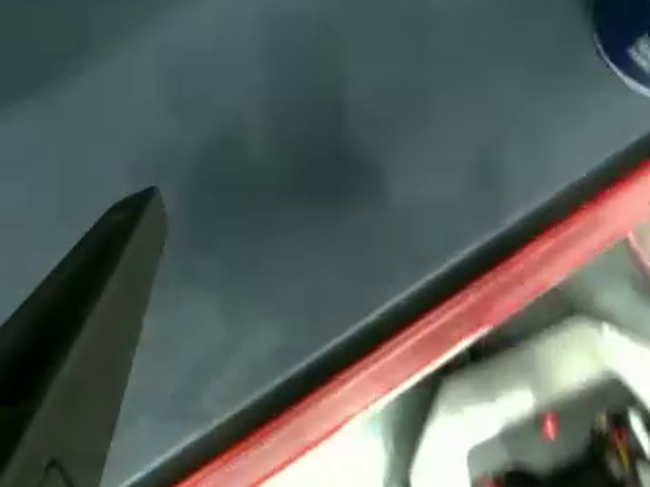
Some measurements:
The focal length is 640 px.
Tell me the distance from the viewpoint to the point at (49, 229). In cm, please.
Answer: 22.6 centimetres
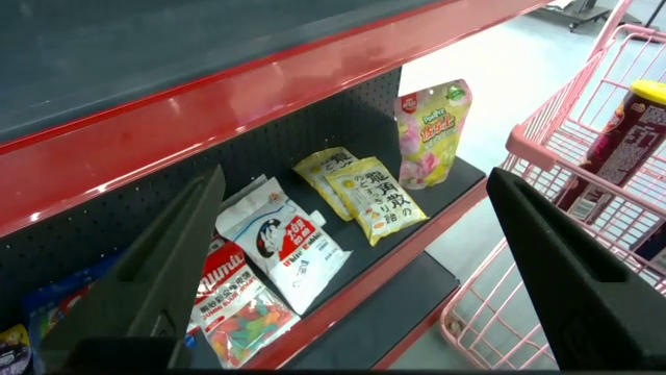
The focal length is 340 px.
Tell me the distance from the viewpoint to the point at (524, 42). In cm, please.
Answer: 257.2 centimetres
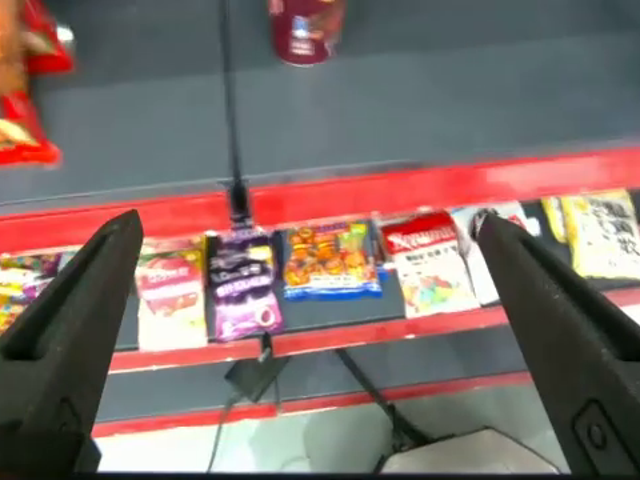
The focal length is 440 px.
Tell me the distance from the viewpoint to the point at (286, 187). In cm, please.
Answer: 35.3 centimetres
